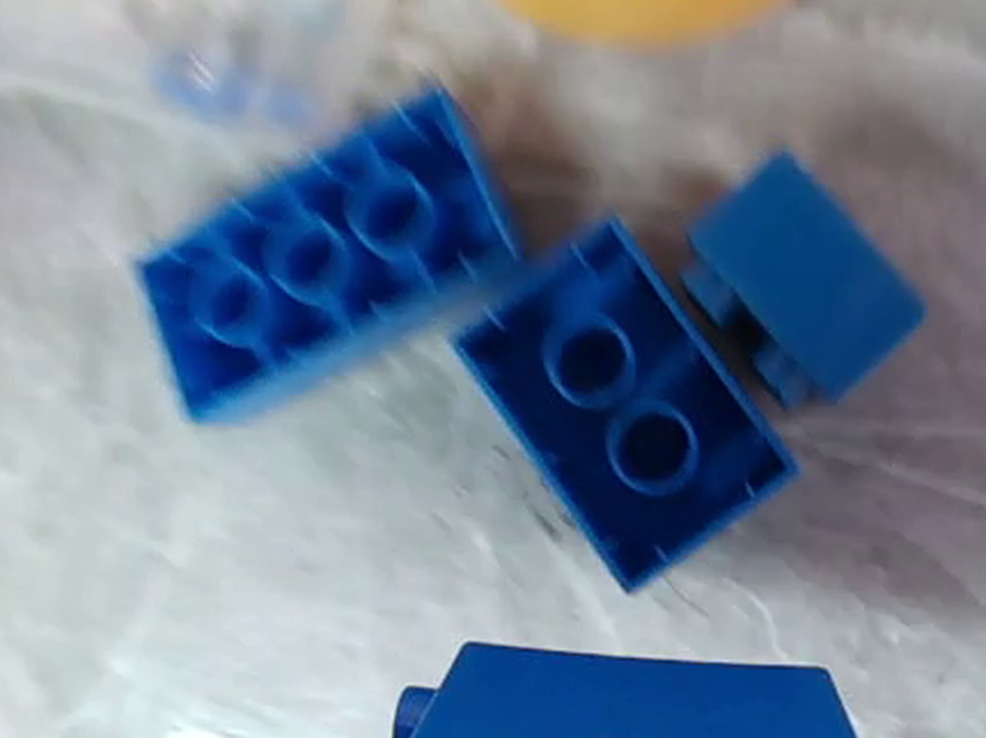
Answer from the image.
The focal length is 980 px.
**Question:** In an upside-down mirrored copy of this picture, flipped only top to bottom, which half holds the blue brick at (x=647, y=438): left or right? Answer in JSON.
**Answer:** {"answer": "right"}

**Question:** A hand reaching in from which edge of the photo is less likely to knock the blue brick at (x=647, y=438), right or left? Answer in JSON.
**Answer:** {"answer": "left"}

